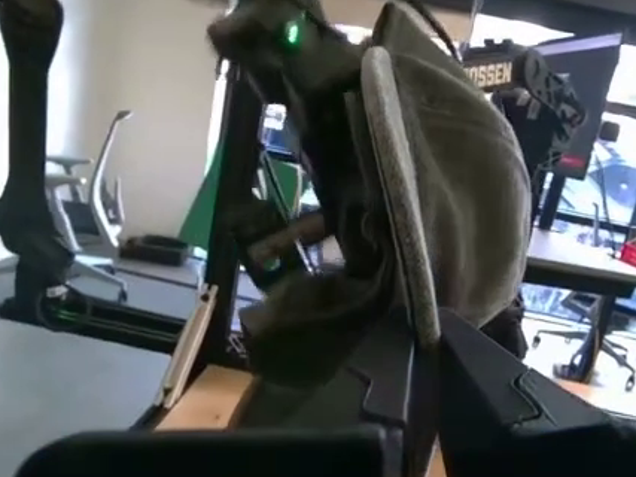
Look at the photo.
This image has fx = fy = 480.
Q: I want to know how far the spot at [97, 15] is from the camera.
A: 347 cm
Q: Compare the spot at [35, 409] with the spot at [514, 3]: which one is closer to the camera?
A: The spot at [35, 409]
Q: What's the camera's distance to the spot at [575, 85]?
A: 101 cm
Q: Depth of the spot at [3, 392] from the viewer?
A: 199 cm
